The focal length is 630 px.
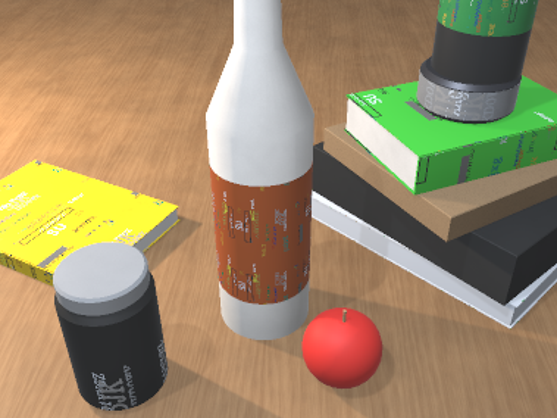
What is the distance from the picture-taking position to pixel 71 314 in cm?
41.0

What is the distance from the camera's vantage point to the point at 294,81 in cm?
41.8

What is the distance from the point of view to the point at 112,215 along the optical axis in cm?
63.2

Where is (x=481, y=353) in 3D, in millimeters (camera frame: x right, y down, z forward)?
(162, 116, 504)

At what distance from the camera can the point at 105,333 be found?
410 mm

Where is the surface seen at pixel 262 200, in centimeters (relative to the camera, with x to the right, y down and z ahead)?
(-1.1, -0.6, 43.8)

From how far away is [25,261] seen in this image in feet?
1.885

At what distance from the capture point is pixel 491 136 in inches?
20.21

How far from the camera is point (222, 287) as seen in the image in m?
0.510

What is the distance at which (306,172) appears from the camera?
447mm

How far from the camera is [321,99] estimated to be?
2.935 feet

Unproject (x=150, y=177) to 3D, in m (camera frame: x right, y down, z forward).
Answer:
(-0.147, -0.036, 0.725)
